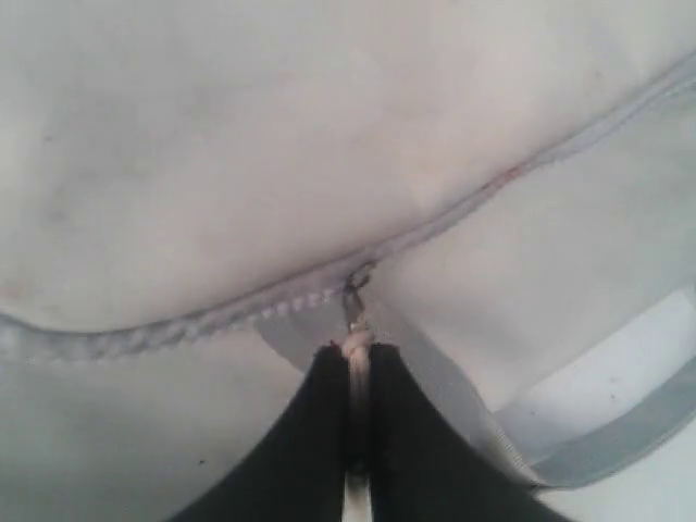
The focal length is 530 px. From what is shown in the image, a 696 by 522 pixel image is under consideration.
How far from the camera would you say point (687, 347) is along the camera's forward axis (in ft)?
0.803

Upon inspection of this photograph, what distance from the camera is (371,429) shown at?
0.097 m

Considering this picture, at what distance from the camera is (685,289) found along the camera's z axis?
0.246m

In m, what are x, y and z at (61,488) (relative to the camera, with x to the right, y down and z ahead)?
(-0.087, 0.077, 0.166)

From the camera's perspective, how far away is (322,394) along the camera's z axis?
9.3 cm

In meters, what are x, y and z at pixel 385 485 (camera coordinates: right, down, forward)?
(0.006, 0.037, 0.080)

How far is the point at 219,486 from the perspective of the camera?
2.68 inches

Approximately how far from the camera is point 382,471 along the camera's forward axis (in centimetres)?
8.3

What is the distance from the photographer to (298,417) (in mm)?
86

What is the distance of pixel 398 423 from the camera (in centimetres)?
8.4

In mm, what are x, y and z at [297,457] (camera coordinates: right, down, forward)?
(-7, 31, 75)

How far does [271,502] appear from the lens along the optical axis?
0.063m
